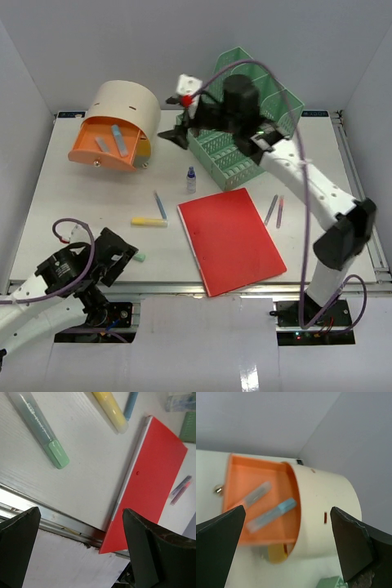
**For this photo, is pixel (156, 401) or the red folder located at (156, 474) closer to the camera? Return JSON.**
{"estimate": "pixel (156, 401)"}

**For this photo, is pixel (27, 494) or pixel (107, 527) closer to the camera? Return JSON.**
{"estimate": "pixel (27, 494)"}

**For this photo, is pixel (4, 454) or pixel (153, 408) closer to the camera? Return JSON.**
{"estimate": "pixel (4, 454)"}

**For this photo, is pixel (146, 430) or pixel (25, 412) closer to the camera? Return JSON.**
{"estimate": "pixel (25, 412)"}

